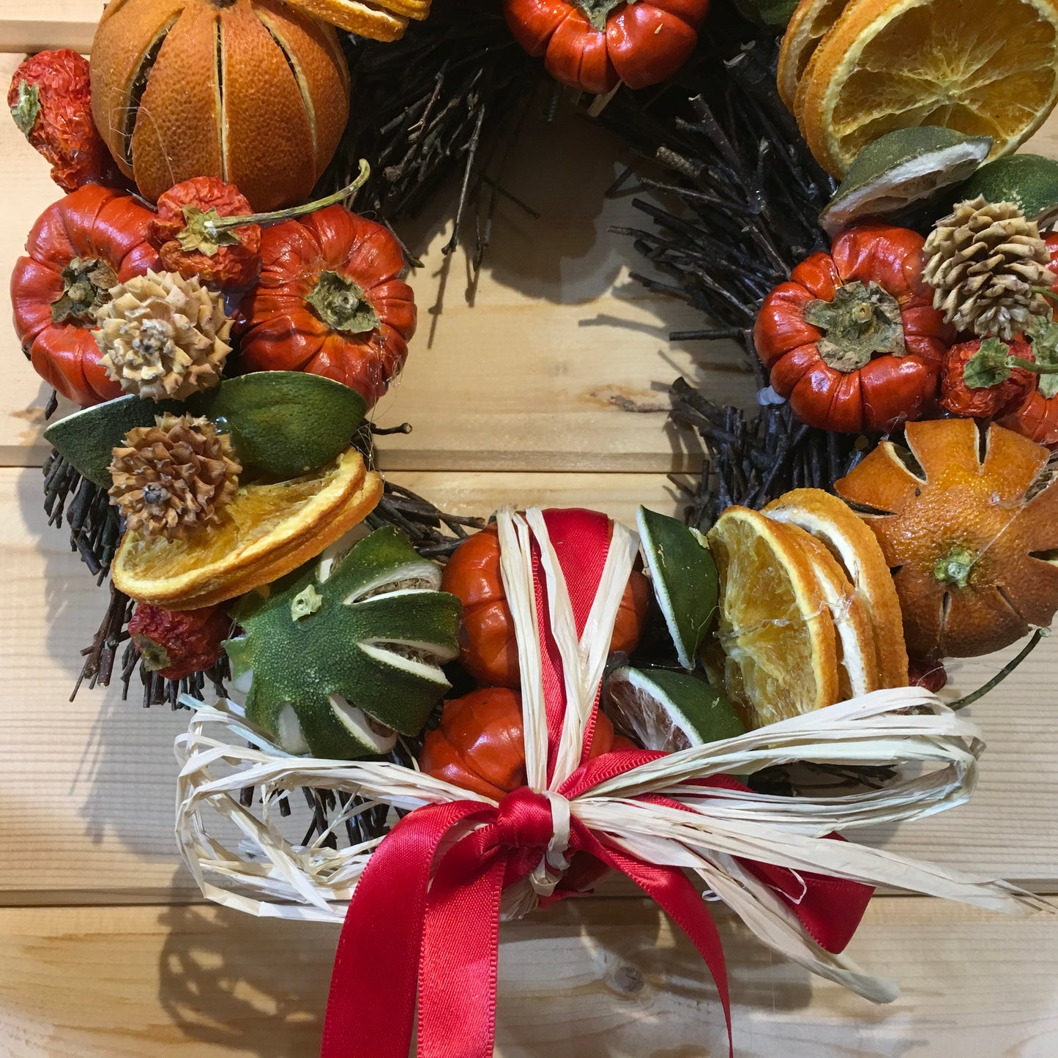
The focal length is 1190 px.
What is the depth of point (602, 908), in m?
0.378
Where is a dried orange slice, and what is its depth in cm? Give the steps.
Pixel: (249, 537)
Opposite edges: (121, 591), (380, 482)
Size in the image = sqrt((380 - 121)^2 + (591 - 482)^2) = 281 px
Physical size ≈ 7.1 cm
Depth = focal length * physical size / size in the image = 1190 * 7.1 / 281 = 30.1 cm
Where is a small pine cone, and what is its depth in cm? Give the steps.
Pixel: (163, 335)
Opposite edges: (97, 320), (230, 351)
Size in the image = sqrt((230 - 97)^2 + (351 - 320)^2) = 137 px
Physical size ≈ 3.3 cm
Depth = focal length * physical size / size in the image = 1190 * 3.3 / 137 = 28.7 cm
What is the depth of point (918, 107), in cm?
33.1
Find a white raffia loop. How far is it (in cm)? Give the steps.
Pixel: (608, 808)
Opposite edges: (183, 783), (970, 789)
Size in the image = sqrt((970 - 183)^2 + (789 - 783)^2) = 787 px
Physical size ≈ 19.8 cm
Depth = focal length * physical size / size in the image = 1190 * 19.8 / 787 = 29.9 cm
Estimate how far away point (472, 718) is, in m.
0.314
